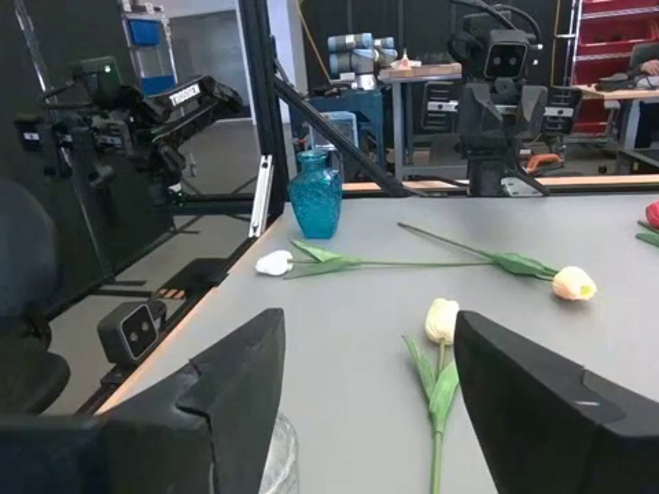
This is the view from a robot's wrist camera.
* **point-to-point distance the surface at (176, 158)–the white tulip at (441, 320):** 64.0 centimetres
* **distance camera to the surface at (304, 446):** 31.2 centimetres
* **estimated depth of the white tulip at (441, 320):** 40.2 centimetres
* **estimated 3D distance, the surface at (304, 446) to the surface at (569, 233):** 47.8 centimetres
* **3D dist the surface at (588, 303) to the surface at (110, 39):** 312.4 centimetres
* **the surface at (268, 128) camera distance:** 75.7 centimetres
